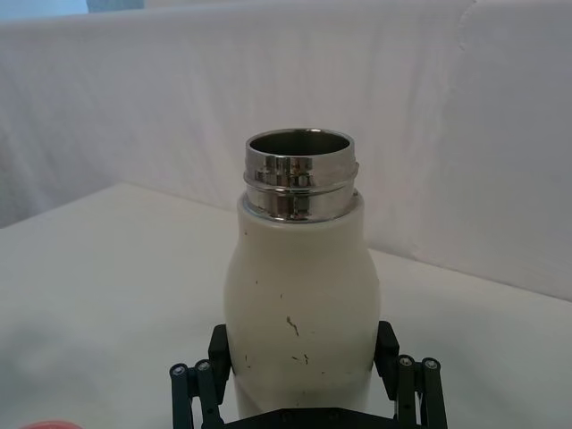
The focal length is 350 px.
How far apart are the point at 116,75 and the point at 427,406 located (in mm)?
646

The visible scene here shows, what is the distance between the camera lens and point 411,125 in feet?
1.218

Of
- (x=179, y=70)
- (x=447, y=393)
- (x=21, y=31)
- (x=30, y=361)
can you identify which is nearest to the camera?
(x=447, y=393)

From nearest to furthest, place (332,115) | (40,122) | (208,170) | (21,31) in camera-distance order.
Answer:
(332,115)
(208,170)
(21,31)
(40,122)

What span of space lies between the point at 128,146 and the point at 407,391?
0.659 m

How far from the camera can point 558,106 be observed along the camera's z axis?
0.988 ft

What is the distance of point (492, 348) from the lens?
1.045ft

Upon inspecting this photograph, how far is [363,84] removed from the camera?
37.9 centimetres

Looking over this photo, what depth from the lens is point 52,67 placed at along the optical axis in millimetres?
666

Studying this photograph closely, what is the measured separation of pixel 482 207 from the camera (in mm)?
371

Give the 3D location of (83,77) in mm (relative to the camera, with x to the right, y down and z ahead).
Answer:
(-371, -260, 633)

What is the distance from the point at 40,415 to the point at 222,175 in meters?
0.376

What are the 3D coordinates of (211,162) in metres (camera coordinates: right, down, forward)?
(-0.123, -0.093, 0.562)

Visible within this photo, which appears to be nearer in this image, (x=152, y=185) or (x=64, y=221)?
(x=64, y=221)

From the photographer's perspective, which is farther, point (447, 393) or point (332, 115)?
point (332, 115)

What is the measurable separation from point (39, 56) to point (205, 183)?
0.429 metres

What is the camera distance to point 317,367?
135mm

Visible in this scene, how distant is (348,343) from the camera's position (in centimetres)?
13.5

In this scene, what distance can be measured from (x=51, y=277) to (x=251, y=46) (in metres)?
0.391

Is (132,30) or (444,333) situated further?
(132,30)

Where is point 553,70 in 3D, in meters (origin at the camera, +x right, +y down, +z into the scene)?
(0.223, -0.126, 0.292)

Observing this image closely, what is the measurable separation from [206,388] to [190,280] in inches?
12.12

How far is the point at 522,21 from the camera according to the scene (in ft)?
0.951
